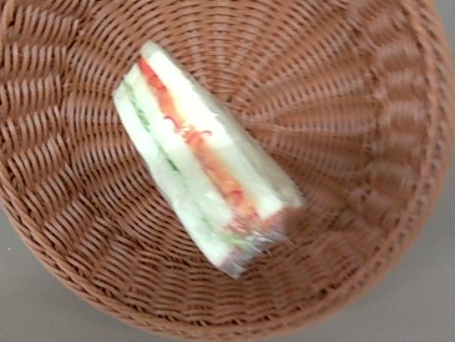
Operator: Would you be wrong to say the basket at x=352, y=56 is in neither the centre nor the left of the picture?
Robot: No
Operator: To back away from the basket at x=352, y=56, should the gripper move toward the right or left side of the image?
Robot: Left
